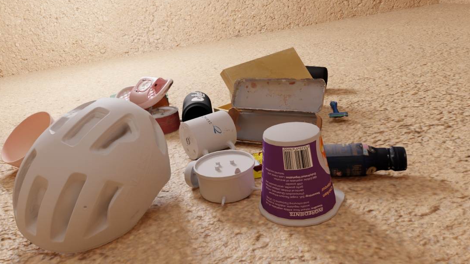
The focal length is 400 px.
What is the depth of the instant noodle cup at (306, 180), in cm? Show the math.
Opposite edges: (301, 122), (301, 226)
True size across the line of sight ≈ 15.8 cm
Apparent size = 226 - 122 = 104 px
Depth = focal length · true size / apparent size = 400 · 15.8 / 104 = 60.8 cm
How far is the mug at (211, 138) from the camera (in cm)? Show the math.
Opposite edges: (180, 141), (235, 127)
True size across the line of sight ≈ 12.2 cm
Apparent size = √((235 - 180)² + (141 - 127)²) = 57 px
Depth = focal length · true size / apparent size = 400 · 12.2 / 57 = 85.6 cm
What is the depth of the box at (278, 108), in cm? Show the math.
Opposite edges: (231, 103), (323, 103)
True size across the line of sight ≈ 20.0 cm
Apparent size = 323 - 231 = 92 px
Depth = focal length · true size / apparent size = 400 · 20.0 / 92 = 87.0 cm
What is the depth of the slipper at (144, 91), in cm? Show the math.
Opposite edges: (116, 97), (173, 81)
True size across the line of sight ≈ 16.7 cm
Apparent size = √((173 - 116)² + (97 - 81)²) = 59 px
Depth = focal length · true size / apparent size = 400 · 16.7 / 59 = 113.2 cm
